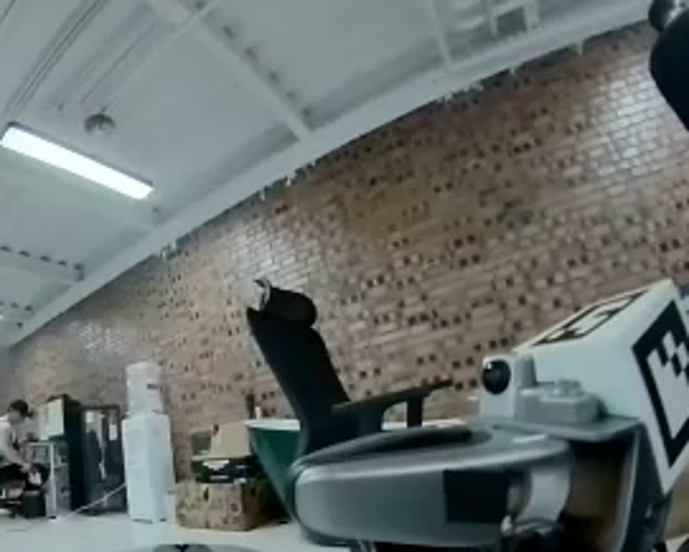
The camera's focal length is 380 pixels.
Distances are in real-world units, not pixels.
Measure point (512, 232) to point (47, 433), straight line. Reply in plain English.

My estimate is 4.27m.

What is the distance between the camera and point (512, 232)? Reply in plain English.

Close to 2.36m.

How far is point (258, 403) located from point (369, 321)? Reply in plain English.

About 0.95m, straight-line.

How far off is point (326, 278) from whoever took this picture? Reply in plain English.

2.70m, roughly.

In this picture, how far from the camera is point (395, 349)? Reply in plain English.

The camera is 2.41m from point (395, 349).

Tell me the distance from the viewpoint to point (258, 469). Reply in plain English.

Around 2.16m.

